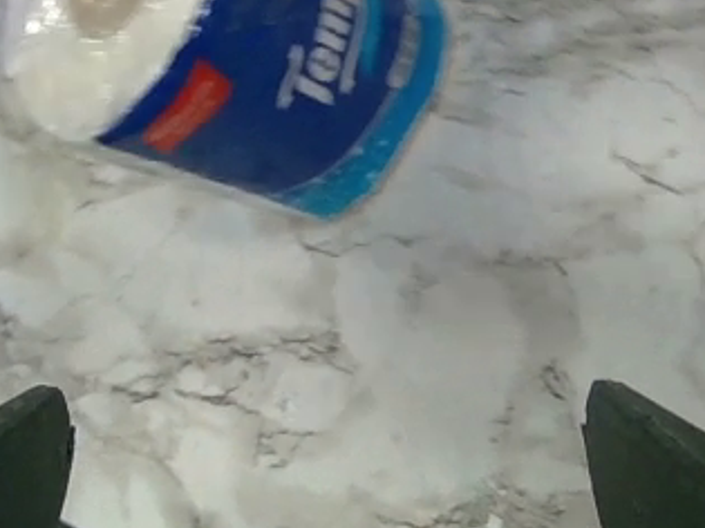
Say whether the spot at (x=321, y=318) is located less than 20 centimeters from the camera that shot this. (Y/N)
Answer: N
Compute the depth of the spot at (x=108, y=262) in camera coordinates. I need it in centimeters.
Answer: around 41.1 centimeters
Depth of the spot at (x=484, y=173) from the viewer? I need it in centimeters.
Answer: around 30.4 centimeters
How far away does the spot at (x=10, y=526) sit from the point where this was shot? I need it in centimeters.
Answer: around 12.1 centimeters
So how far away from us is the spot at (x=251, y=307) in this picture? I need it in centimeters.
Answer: around 35.5 centimeters
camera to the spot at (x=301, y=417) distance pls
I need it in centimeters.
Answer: around 33.2 centimeters
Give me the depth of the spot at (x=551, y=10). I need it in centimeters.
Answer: around 29.9 centimeters
